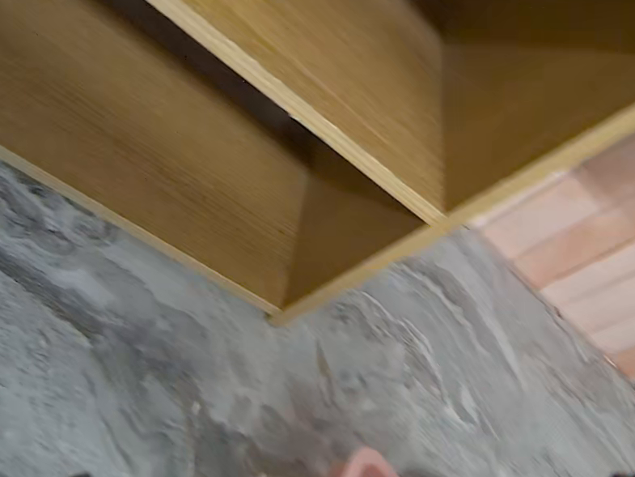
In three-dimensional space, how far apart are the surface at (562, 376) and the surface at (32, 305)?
594 mm.
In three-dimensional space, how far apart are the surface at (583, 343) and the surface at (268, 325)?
535 mm.
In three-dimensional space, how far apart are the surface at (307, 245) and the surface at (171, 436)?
147 mm.
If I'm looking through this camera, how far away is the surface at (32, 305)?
310 mm.
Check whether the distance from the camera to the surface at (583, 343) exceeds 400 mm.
Yes.
